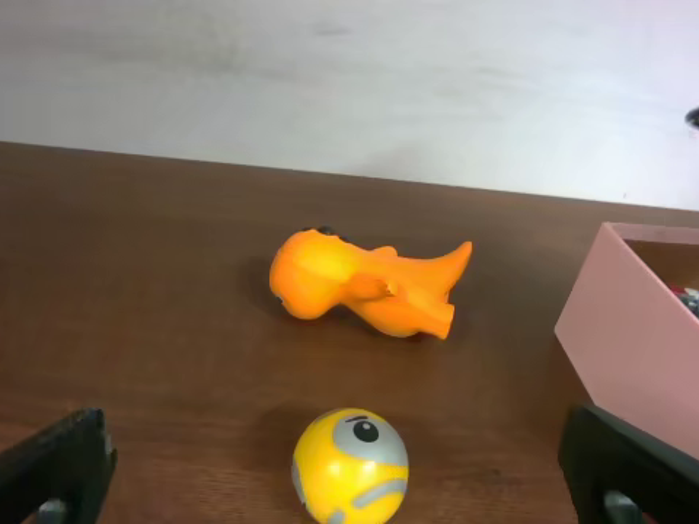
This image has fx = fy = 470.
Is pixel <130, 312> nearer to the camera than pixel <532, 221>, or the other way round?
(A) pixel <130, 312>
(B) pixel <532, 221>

A

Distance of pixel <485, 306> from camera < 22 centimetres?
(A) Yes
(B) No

B

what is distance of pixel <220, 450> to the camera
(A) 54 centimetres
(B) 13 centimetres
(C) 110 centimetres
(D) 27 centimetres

D

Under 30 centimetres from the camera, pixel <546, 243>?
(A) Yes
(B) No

B

